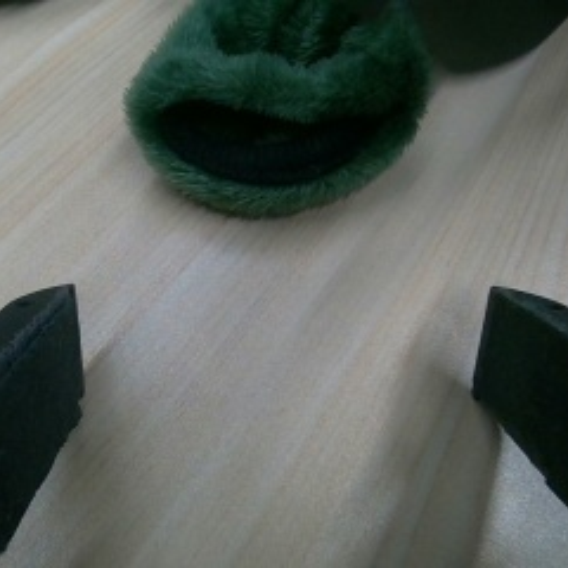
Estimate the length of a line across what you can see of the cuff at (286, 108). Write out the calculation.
Real span: about 6.6 cm
Edges: (126, 108), (424, 108)
Apparent span = 424 - 126 = 298 px
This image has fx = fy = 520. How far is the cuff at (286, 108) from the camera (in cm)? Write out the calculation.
Depth = focal length * real span / apparent span = 520 * 6.6 / 298 = 11.5 cm
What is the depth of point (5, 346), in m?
0.067
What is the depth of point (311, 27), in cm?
11.5
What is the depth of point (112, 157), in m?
0.132
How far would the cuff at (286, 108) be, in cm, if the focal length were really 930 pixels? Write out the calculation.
Depth = focal length * real span / apparent span = 930 * 6.6 / 298 = 20.6 cm
